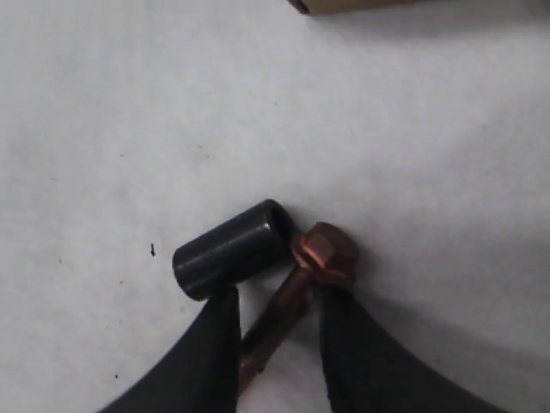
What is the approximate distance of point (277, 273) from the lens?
0.392 feet

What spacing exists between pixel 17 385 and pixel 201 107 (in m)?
0.122

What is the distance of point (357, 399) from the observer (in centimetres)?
7.8

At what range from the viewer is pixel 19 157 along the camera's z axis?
0.147m

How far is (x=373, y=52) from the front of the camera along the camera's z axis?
4.20 inches

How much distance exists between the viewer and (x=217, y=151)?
121mm

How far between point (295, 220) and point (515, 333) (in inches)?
2.31

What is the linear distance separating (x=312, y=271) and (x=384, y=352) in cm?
2.8

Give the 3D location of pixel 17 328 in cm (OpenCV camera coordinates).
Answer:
(-9.2, 4.9, 15.1)

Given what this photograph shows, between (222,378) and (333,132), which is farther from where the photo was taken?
(333,132)

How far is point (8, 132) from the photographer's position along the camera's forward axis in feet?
0.487

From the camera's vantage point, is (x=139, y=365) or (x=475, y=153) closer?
(x=475, y=153)

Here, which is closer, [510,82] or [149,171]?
[510,82]

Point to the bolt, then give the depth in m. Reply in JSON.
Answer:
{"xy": [288, 311], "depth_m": 0.110}

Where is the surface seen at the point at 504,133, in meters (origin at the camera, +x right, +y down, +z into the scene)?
(0.052, -0.013, 0.098)

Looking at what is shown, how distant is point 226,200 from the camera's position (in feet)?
0.396

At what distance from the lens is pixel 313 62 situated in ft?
0.366

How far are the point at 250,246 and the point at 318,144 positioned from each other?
3.2 cm
